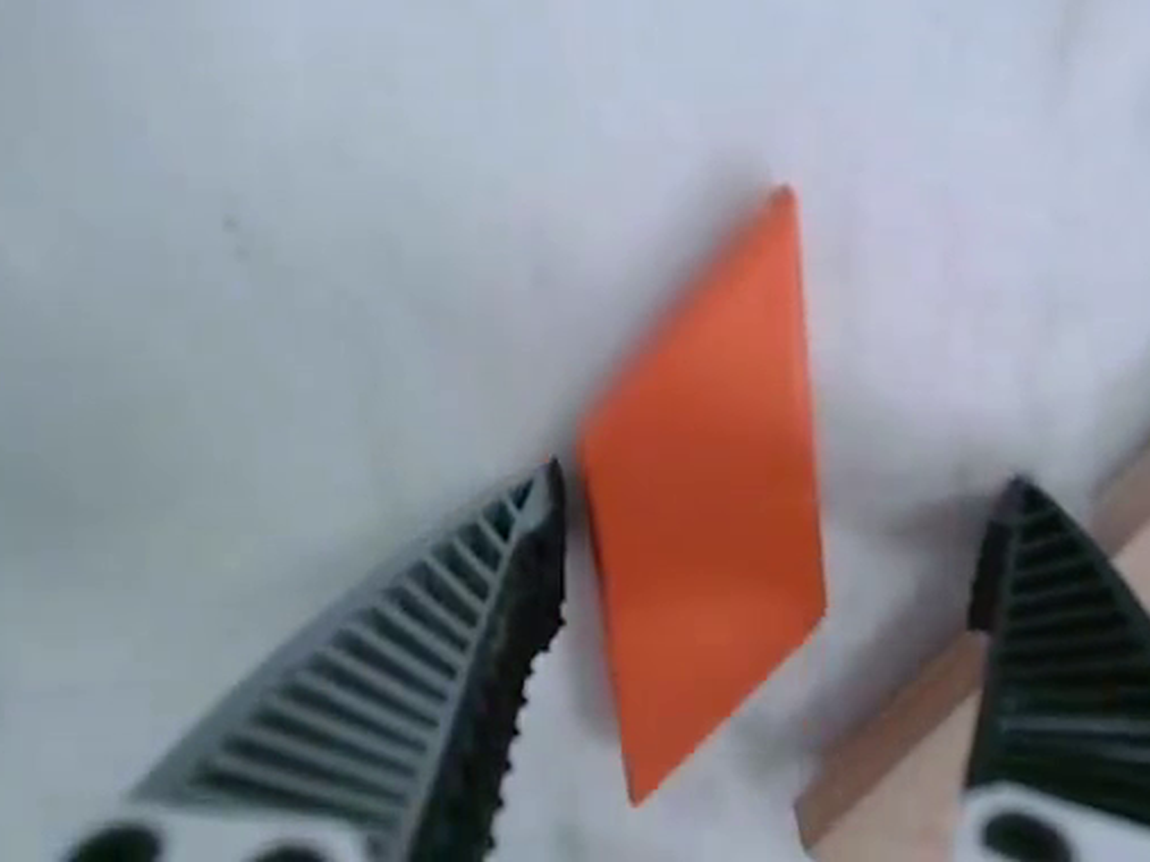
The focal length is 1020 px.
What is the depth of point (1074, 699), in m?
0.087
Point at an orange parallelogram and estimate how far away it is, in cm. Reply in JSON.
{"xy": [711, 500], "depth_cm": 11.1}
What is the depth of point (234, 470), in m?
0.116
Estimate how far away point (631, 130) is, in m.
0.105
